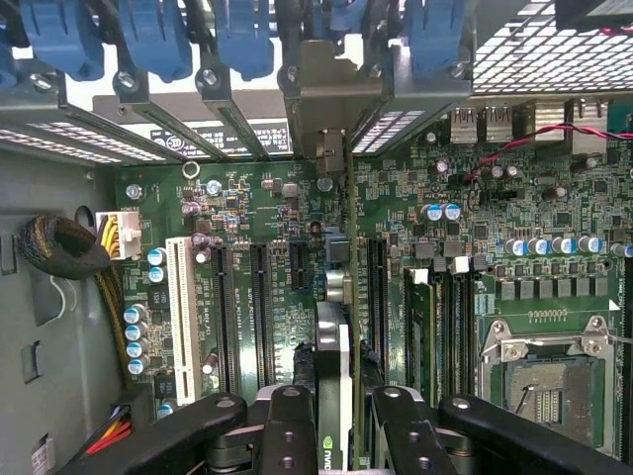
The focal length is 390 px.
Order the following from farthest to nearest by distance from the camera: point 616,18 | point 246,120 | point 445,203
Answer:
point 445,203, point 246,120, point 616,18

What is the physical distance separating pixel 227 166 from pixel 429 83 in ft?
0.428

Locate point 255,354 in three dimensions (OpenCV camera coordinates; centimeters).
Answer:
(-3.2, 6.1, 21.1)

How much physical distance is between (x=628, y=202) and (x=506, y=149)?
7.6 cm

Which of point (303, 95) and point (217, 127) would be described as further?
point (217, 127)

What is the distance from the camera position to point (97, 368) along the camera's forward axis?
191 millimetres

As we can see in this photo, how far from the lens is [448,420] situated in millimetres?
93

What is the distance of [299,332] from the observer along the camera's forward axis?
211 mm

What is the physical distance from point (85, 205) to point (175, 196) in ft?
0.138

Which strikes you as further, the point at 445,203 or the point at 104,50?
the point at 445,203

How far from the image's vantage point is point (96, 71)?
9.0 cm

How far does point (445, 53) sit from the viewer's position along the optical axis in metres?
0.087

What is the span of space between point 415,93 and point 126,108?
0.255ft

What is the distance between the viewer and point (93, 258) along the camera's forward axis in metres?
0.160

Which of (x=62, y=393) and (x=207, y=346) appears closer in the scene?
(x=62, y=393)

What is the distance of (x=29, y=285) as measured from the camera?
149mm

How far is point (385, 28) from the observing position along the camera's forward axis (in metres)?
0.094

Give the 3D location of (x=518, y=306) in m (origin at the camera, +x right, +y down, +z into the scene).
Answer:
(0.112, 0.035, 0.213)

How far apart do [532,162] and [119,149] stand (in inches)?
8.02

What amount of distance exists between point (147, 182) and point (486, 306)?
19.3 cm

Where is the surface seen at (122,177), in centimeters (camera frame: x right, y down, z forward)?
(-10.1, -3.4, 20.2)

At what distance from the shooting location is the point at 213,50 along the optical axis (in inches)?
3.63

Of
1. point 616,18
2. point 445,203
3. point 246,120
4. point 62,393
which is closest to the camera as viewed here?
point 616,18
